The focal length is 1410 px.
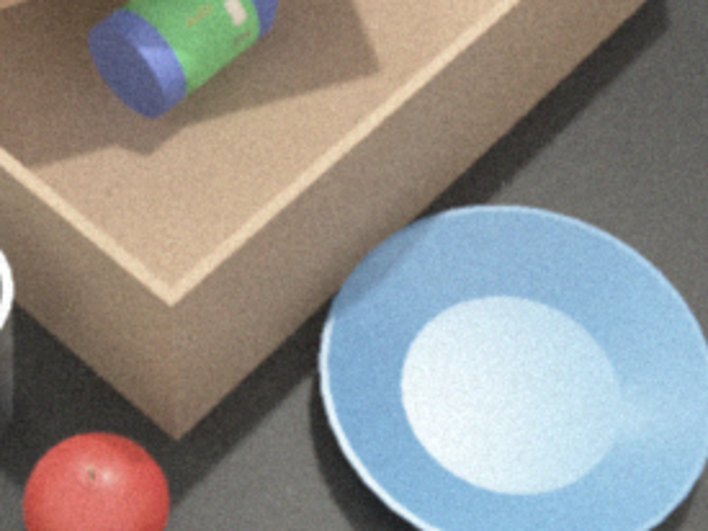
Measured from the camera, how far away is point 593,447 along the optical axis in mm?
650

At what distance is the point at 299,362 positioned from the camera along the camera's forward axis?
2.181 ft

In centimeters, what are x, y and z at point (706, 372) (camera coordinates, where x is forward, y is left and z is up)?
(65.3, -16.4, -5.0)

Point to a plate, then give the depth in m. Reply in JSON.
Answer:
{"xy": [518, 382], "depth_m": 0.665}

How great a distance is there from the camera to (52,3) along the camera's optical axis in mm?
764

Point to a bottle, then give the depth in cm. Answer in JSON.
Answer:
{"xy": [191, 21], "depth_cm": 69.9}

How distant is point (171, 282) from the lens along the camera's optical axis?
67.7cm

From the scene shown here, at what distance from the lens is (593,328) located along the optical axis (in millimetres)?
683

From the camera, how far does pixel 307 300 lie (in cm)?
66.1

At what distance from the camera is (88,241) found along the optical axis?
55.1 cm

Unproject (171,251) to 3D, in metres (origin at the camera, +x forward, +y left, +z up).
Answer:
(0.687, 0.089, 0.007)

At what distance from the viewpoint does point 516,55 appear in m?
0.682
